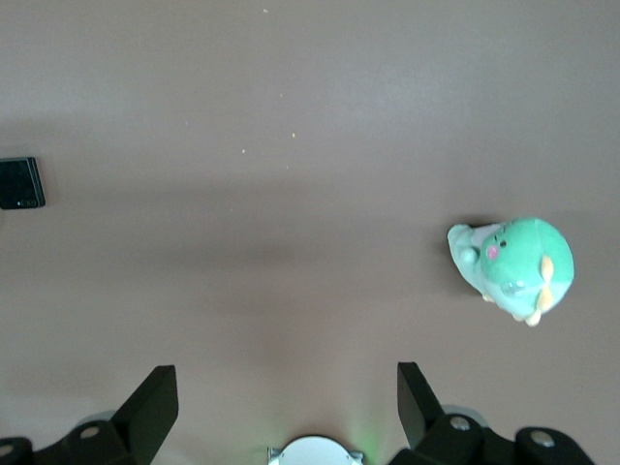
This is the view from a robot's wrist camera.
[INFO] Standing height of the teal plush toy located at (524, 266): 0.179 m
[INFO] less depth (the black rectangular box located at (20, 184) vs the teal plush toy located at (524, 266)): the teal plush toy
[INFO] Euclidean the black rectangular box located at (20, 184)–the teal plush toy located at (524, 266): 0.757 m
